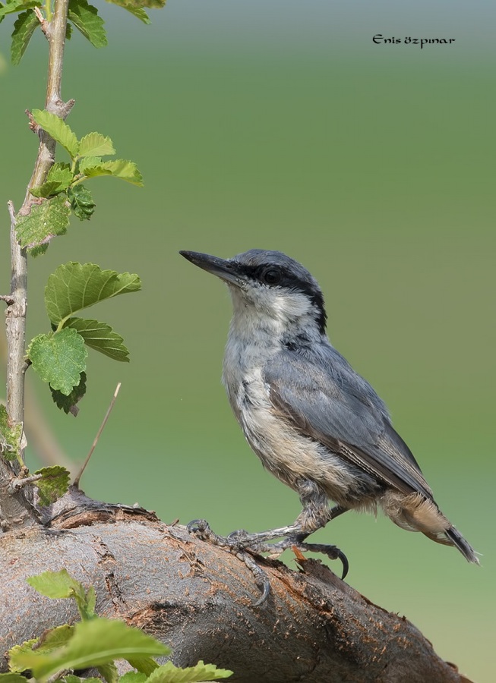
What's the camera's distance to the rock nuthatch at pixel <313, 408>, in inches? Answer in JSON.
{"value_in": 15.4}
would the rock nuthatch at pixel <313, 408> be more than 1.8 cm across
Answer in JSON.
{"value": true}
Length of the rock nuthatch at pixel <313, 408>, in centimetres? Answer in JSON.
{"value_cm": 13.0}
